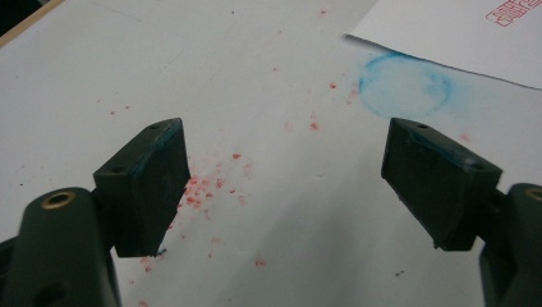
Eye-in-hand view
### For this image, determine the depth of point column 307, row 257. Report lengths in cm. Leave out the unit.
11.9

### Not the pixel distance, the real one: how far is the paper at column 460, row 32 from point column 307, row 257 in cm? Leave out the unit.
15.2

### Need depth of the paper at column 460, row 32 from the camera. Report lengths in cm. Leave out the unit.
15.7

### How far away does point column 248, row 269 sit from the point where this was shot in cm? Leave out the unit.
12.3

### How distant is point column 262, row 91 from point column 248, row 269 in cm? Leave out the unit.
10.3

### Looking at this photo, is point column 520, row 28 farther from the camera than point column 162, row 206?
Yes.

